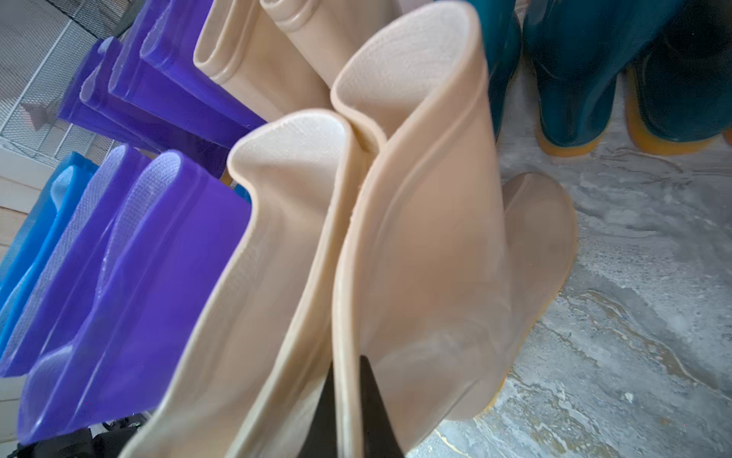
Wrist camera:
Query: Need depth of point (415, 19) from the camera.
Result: About 0.088 metres from the camera.
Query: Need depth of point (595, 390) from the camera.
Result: About 0.227 metres from the camera.
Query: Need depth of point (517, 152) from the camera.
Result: About 0.319 metres from the camera.
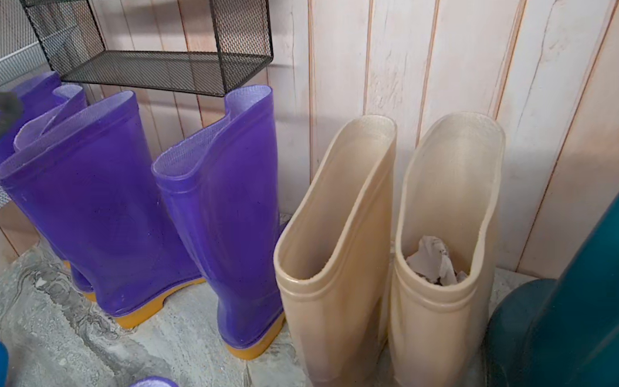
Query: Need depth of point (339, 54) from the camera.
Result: About 0.560 metres from the camera.
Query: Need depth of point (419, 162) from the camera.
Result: About 0.309 metres from the camera.
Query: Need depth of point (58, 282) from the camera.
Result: About 0.589 metres from the camera.
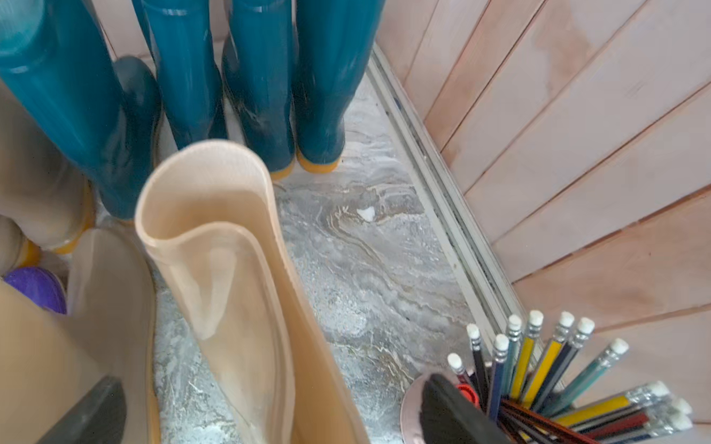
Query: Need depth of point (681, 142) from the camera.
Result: About 0.310 metres from the camera.
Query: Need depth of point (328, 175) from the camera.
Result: About 0.466 metres from the camera.
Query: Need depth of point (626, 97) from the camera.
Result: About 0.332 metres from the camera.
